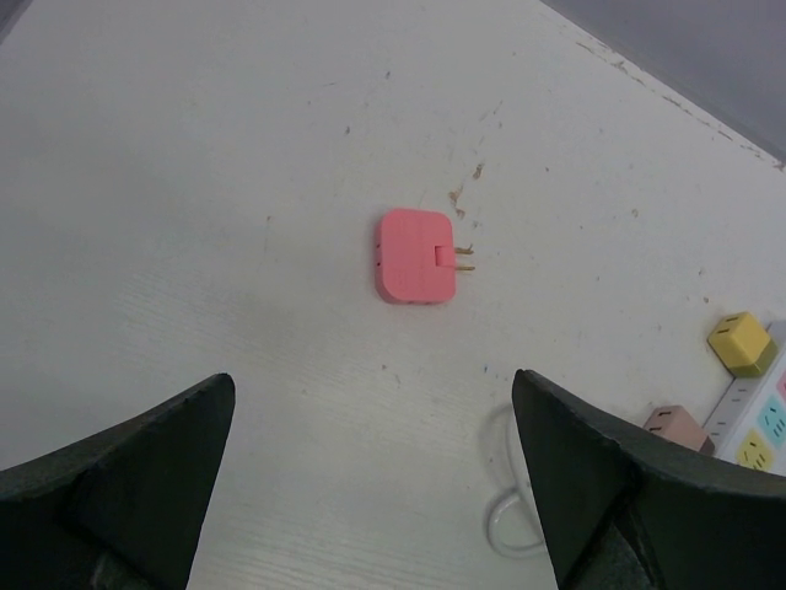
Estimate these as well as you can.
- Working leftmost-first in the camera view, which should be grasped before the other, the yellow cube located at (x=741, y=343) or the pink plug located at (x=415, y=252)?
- The pink plug
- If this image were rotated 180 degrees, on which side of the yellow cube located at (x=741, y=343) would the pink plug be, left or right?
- Right
